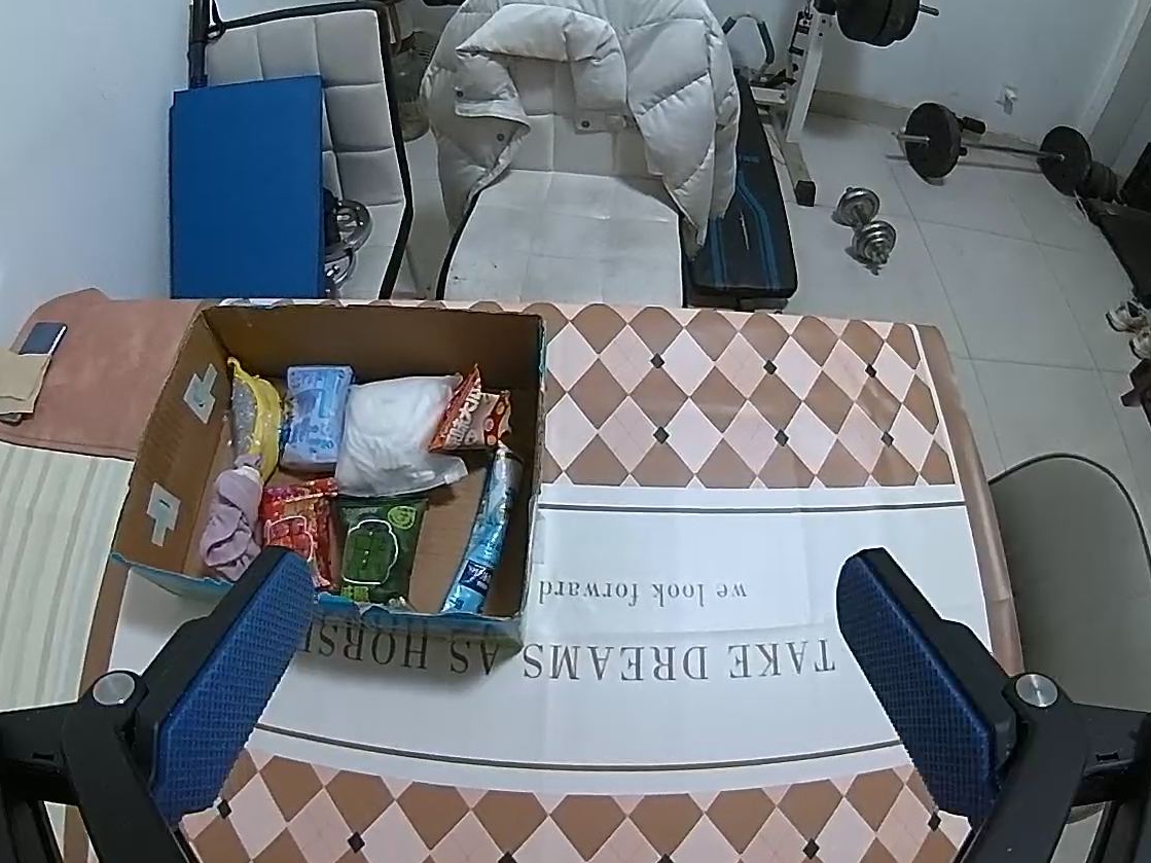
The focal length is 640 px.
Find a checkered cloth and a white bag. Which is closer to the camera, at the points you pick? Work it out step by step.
Checkered cloth: pixel (730, 393), depth ≈ 61.3 cm
White bag: pixel (397, 434), depth ≈ 50.8 cm
Comparison: 50.8 < 61.3
Answer: white bag
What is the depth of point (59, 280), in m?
0.716
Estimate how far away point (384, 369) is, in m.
0.583
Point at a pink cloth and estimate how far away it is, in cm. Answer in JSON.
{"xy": [229, 522], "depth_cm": 46.1}
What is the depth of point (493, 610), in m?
0.476
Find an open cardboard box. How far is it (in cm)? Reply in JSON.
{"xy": [176, 434], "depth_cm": 49.3}
